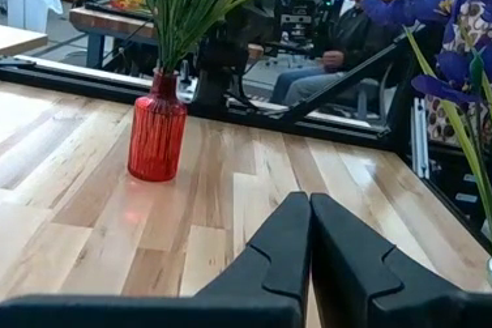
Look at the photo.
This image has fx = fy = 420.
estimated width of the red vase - 6 cm
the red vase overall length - 13 cm
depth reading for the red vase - 48 cm
